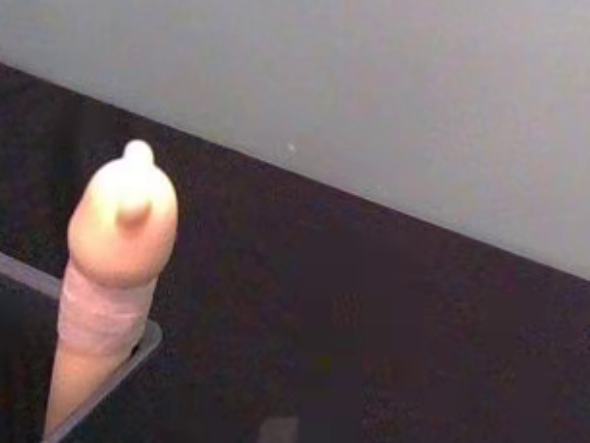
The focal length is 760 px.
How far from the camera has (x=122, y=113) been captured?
1.574 ft

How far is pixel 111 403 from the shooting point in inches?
5.67

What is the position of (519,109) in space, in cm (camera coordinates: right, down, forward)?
(11.7, -5.9, 38.4)

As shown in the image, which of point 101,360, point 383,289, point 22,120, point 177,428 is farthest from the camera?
point 22,120

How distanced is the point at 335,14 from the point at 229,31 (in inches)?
2.69

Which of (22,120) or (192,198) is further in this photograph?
(22,120)

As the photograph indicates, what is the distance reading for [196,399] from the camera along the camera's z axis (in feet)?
1.008

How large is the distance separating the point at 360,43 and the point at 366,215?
94 mm

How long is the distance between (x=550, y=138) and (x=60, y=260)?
24.5 cm

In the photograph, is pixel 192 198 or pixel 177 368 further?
pixel 192 198

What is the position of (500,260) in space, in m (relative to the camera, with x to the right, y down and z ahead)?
(0.110, 0.021, 0.401)

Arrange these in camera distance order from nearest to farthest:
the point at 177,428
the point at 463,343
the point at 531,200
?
the point at 177,428 < the point at 463,343 < the point at 531,200

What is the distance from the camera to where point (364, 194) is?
17.78 inches

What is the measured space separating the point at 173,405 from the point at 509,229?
213 millimetres

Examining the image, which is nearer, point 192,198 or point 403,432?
point 403,432

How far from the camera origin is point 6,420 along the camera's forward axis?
0.189 metres

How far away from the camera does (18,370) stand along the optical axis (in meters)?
0.177

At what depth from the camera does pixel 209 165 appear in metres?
0.444

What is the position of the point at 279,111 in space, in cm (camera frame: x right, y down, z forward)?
(-0.8, -6.5, 45.2)

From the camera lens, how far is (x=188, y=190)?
0.421 metres

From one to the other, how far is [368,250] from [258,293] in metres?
0.067

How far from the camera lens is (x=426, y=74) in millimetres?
399

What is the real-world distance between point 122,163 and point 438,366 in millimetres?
233
